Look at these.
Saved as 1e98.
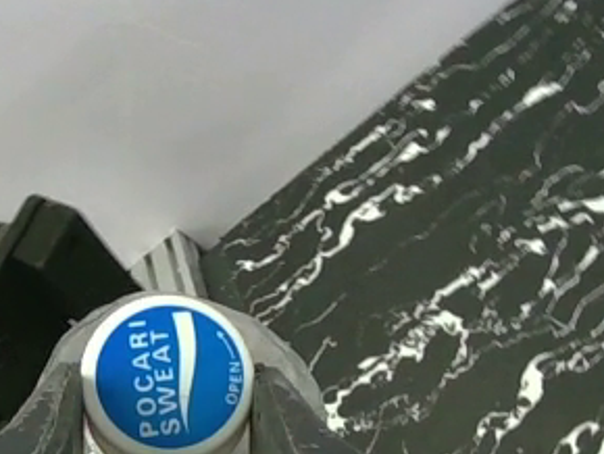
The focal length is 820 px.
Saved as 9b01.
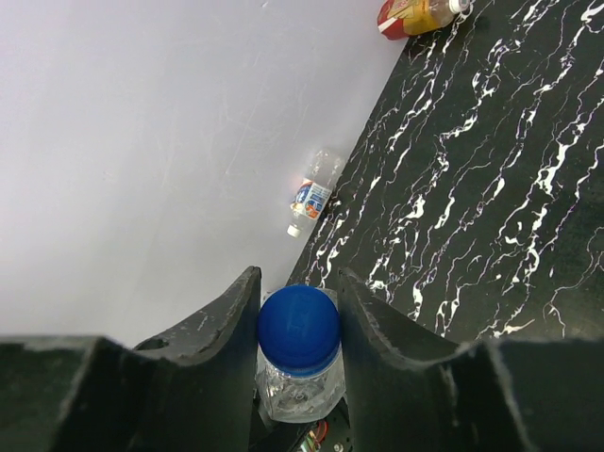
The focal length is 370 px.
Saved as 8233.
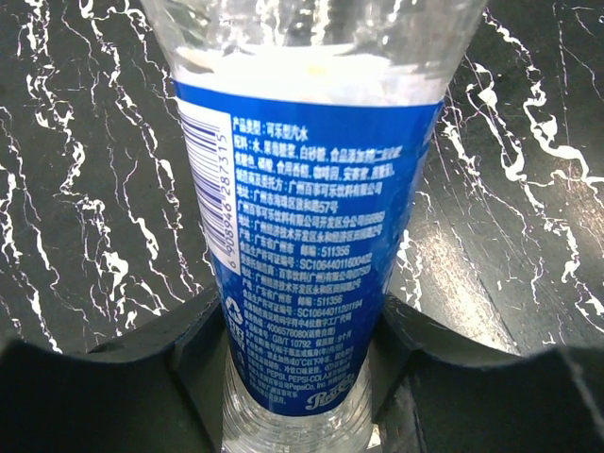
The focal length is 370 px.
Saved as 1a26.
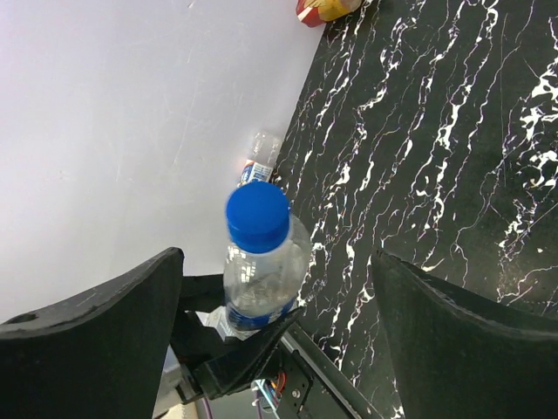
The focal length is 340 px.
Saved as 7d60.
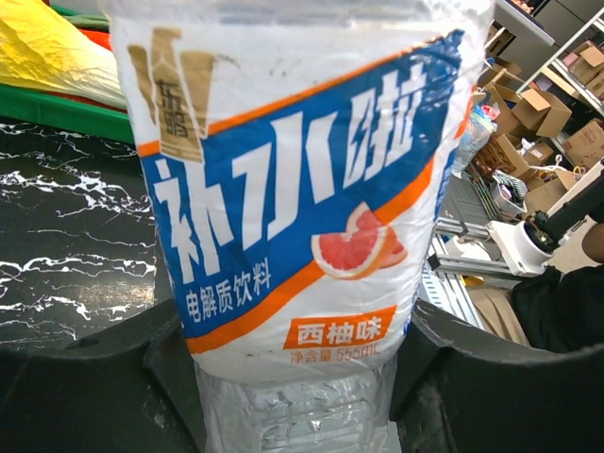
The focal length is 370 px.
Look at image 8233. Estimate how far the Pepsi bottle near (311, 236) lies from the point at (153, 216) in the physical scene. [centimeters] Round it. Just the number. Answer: 40
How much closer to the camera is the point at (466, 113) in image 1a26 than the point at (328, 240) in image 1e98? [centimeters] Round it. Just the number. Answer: 26
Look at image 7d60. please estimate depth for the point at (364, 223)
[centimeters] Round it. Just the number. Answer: 6
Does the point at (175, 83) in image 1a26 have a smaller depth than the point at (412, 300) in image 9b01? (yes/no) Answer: no
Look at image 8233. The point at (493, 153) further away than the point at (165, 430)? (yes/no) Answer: yes
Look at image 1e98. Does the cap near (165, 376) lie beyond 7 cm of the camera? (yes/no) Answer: yes
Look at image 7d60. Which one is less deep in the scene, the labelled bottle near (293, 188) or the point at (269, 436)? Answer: labelled bottle near (293, 188)
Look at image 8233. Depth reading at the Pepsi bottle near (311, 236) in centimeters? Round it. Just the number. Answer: 7
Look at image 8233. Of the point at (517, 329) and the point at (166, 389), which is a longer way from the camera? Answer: point at (517, 329)
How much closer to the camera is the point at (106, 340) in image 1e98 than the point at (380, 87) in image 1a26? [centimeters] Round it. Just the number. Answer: 46
